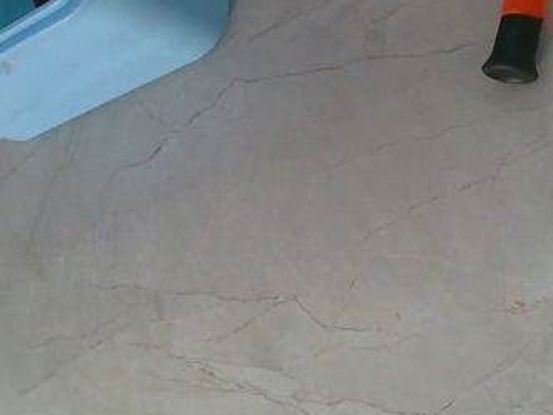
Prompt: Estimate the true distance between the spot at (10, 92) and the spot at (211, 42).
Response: 0.078 m.

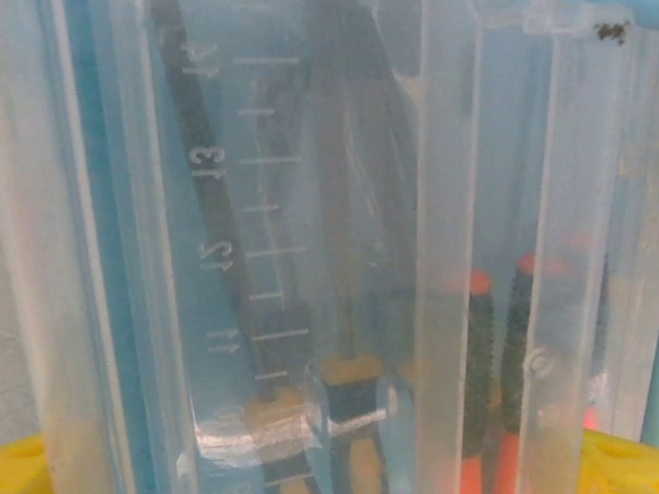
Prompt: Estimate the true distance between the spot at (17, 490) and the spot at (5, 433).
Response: 0.123 m.

